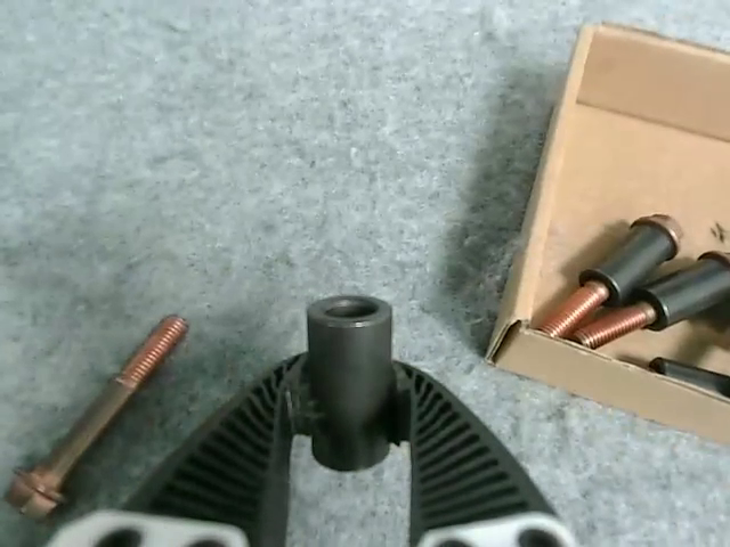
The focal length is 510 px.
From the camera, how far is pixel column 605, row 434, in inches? 6.7
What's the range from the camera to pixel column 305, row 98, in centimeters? 24.5
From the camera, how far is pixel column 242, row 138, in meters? 0.231
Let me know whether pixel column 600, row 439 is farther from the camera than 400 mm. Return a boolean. False
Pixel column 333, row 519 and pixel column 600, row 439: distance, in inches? 3.5
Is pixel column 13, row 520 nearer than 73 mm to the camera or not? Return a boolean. False
